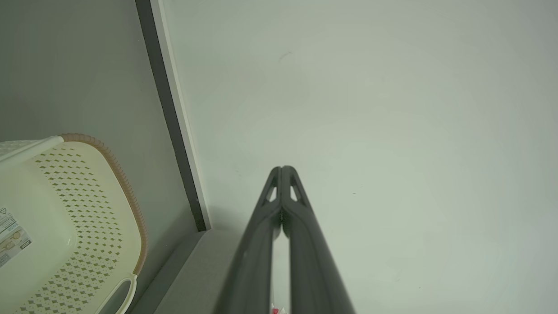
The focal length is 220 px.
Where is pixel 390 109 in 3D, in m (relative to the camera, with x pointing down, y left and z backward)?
(-0.078, -0.186, -0.368)

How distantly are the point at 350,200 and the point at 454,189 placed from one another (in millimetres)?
183

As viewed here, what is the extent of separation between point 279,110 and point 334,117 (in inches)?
3.99

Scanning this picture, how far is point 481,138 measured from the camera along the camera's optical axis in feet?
1.143

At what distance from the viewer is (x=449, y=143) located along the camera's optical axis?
36.6 cm

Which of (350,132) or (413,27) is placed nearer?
(413,27)

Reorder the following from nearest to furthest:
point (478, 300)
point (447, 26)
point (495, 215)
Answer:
point (447, 26) < point (495, 215) < point (478, 300)

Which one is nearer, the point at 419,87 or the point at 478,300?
the point at 419,87

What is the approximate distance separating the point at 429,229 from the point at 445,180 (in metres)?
0.102

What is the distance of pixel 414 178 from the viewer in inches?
15.74

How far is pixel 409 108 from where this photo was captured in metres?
0.361

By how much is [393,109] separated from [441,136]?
9.4 centimetres

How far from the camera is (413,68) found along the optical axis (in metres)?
0.340

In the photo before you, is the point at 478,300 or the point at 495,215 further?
the point at 478,300

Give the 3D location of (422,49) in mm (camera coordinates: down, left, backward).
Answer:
(-160, -213, -328)

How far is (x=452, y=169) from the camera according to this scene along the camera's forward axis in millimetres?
379

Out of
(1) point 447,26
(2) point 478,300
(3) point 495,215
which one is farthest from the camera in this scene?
(2) point 478,300

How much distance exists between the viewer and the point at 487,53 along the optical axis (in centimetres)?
30.7

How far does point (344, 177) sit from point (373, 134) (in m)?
0.102

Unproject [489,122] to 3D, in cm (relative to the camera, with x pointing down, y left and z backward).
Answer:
(-5.5, -33.5, -34.0)

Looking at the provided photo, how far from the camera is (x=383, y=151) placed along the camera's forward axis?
1.307ft

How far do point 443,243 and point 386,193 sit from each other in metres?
0.141

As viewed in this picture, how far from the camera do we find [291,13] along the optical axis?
352mm
